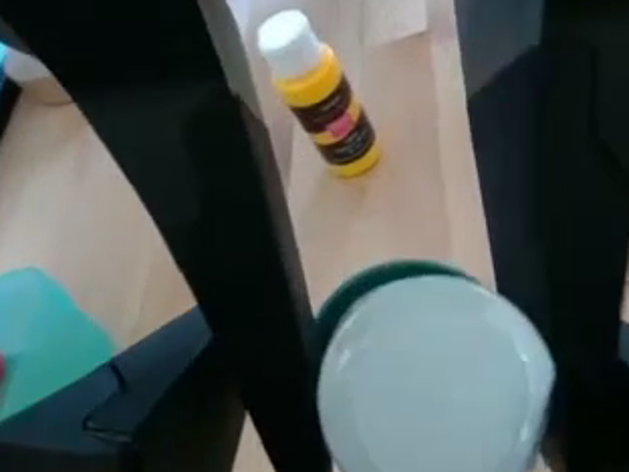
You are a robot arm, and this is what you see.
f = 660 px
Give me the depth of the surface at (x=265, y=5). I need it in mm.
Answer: It's about 523 millimeters away.
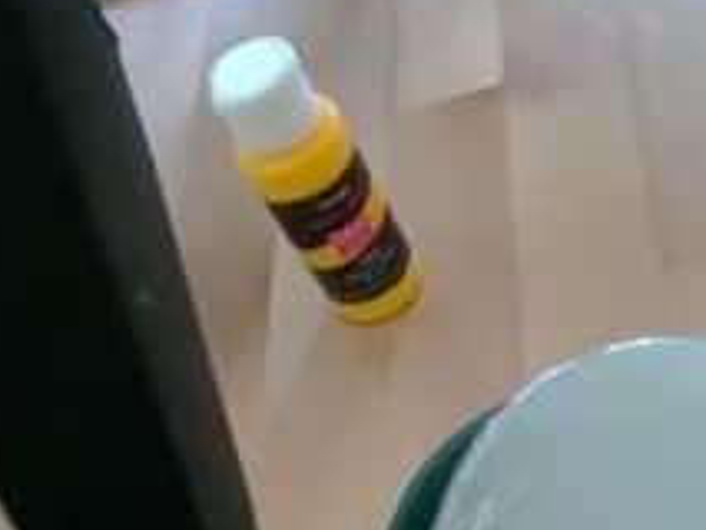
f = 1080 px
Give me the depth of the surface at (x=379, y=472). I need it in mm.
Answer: It's about 334 millimeters away.
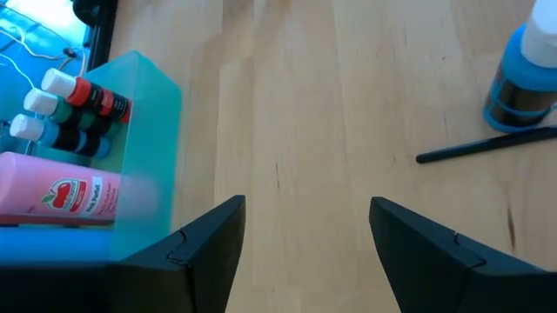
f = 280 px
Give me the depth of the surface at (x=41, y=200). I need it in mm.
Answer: It's about 227 millimeters away.
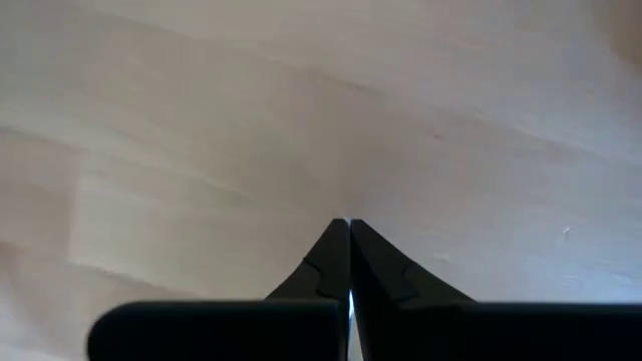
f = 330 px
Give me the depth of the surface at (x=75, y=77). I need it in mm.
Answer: It's about 110 millimeters away.
